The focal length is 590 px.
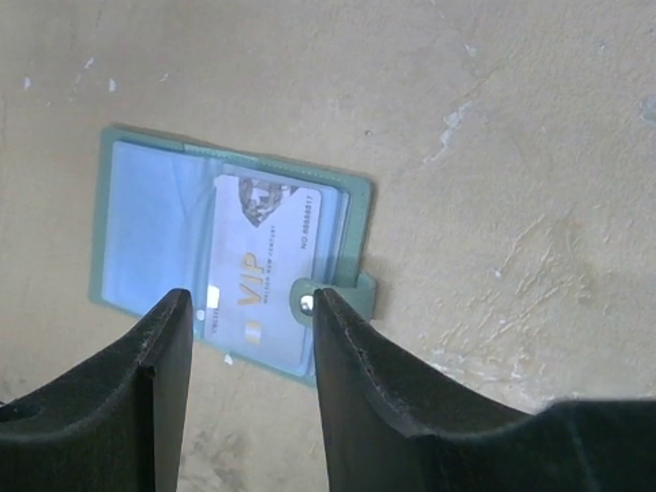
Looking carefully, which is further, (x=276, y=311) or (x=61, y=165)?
(x=61, y=165)

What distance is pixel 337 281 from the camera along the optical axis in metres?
0.271

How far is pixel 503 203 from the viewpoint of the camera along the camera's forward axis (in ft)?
0.798

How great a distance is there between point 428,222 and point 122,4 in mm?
200

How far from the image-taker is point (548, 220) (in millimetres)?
238

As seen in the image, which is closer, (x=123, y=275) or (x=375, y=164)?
(x=375, y=164)

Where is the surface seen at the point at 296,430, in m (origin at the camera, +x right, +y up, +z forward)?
(-0.017, -0.093, 0.298)

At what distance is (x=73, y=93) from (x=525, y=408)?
0.940 ft

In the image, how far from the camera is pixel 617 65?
0.727 feet

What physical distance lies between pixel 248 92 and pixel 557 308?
0.547 ft

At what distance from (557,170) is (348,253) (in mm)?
91

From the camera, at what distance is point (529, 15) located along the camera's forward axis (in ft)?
0.754

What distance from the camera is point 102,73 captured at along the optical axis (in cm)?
31.6

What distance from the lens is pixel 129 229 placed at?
0.321 m

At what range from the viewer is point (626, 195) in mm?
227

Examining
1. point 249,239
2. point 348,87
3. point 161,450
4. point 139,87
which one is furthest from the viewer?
point 139,87

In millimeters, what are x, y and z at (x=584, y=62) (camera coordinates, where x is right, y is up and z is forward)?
(93, 67, 225)

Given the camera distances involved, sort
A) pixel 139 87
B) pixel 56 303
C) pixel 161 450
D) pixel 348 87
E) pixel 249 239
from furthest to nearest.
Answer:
pixel 56 303
pixel 139 87
pixel 249 239
pixel 348 87
pixel 161 450

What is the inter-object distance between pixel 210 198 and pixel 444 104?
12.1cm

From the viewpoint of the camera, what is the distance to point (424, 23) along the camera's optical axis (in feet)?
0.805

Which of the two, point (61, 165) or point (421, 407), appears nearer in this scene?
point (421, 407)

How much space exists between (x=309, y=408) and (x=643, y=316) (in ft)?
0.494

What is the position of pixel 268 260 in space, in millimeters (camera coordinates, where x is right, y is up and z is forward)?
(-29, -7, 282)
